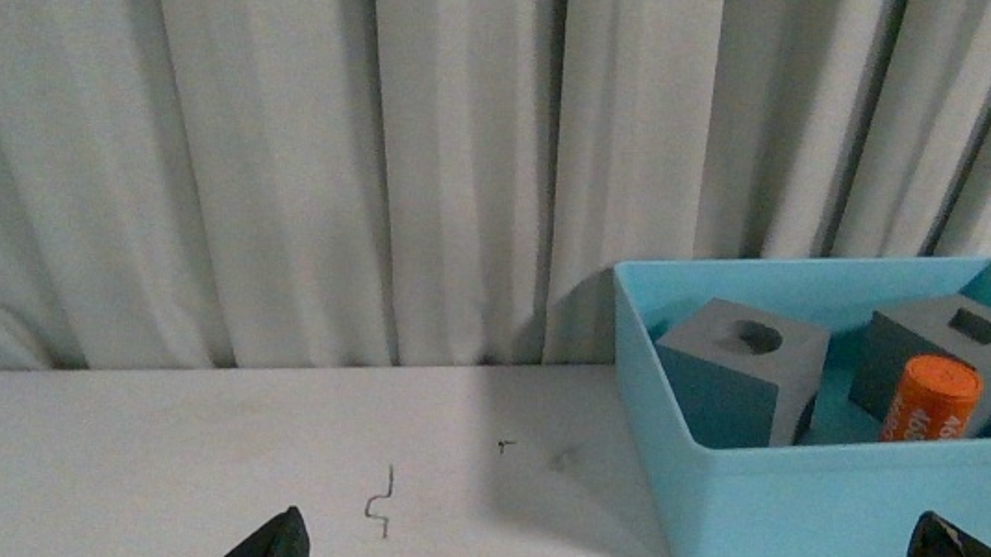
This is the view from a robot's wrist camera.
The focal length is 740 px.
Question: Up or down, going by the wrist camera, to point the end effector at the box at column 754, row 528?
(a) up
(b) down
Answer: (b)

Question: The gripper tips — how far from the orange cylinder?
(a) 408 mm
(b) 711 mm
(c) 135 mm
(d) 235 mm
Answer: (a)

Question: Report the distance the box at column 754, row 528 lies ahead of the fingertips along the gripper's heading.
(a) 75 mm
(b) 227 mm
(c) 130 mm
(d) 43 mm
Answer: (b)

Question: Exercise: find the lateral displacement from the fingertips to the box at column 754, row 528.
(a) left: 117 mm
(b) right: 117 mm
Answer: (b)

